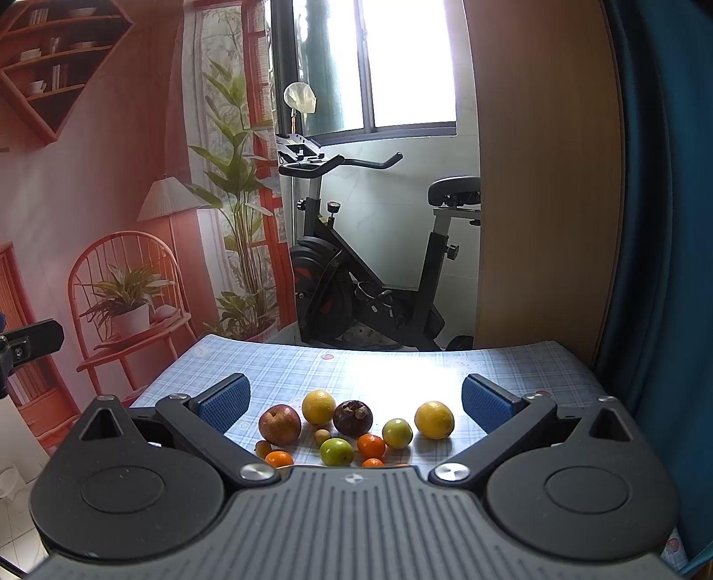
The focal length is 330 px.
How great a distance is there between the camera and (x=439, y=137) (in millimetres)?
1209

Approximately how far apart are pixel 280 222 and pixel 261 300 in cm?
32.5

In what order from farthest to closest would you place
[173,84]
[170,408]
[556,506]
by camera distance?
1. [173,84]
2. [170,408]
3. [556,506]

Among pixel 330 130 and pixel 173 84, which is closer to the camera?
pixel 173 84

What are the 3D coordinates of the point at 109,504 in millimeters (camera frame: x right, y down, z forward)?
(-41, 37, 38)

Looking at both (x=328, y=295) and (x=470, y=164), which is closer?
(x=470, y=164)

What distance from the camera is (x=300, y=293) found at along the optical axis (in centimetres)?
153.4

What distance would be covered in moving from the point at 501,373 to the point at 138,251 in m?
1.02

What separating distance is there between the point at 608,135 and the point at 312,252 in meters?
1.20

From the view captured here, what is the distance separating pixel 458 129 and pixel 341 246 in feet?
2.26

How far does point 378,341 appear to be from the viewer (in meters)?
1.30

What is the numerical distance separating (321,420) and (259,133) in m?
1.09

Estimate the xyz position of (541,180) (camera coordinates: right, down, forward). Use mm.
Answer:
(399, -233, 580)

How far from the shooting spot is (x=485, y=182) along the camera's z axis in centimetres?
63.6

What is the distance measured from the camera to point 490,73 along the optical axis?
53.8 cm

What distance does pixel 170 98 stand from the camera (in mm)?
837

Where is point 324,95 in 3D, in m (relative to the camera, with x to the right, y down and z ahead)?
(-0.131, -1.098, 1.625)

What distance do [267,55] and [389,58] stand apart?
618 millimetres

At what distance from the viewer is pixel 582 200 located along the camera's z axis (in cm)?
53.8

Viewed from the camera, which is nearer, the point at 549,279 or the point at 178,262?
the point at 549,279

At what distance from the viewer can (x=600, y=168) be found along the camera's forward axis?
0.49 m

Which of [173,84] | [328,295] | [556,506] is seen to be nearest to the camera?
[556,506]

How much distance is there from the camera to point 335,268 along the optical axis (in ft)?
4.52
